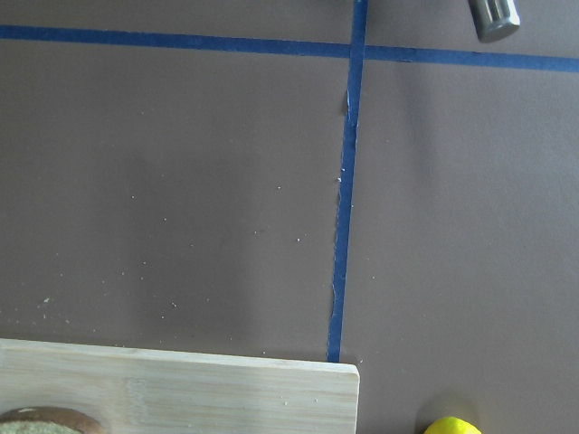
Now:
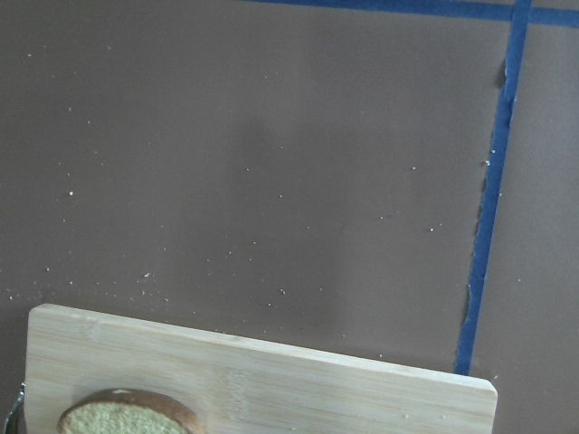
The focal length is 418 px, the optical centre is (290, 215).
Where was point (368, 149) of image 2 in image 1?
[238, 173]
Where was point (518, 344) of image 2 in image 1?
[378, 331]
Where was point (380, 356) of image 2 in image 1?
[263, 353]
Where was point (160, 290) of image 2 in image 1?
[60, 313]
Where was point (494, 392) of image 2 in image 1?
[356, 375]
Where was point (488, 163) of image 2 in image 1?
[340, 179]
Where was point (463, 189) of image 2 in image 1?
[321, 203]
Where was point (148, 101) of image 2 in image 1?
[34, 139]
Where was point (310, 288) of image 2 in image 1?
[198, 299]
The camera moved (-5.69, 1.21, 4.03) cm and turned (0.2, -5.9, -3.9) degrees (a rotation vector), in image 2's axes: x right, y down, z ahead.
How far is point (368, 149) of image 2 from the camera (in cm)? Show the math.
Match in image 1: (238, 173)
Lens distortion: small
Corrected for the turn = (238, 173) rotated by (-0.2, 5.9, 3.9) degrees = (284, 173)
Shift in x = 284 - 368 = -84 px
Pixels from centre = 284 - 290 = -6 px
Depth = (focal length × move right - pixels from centre × move ahead) / shift = (418 × (-5.69) - (-6) × 4.03) / (-84) = (-2378.42 - (-24.18)) / (-84) = -2354.24 / (-84) = 28.0 cm
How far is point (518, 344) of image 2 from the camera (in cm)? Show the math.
Match in image 1: (378, 331)
Lens distortion: small
Corrected for the turn = (378, 331) rotated by (-0.2, 5.9, 3.9) degrees = (416, 343)
Shift in x = 416 - 518 = -102 px
Pixels from centre = 416 - 290 = 126 px
Depth = (focal length × move right - pixels from centre × move ahead) / shift = (418 × (-5.69) - 126 × 4.03) / (-102) = (-2378.42 - 507.78) / (-102) = -2886.2 / (-102) = 28.3 cm
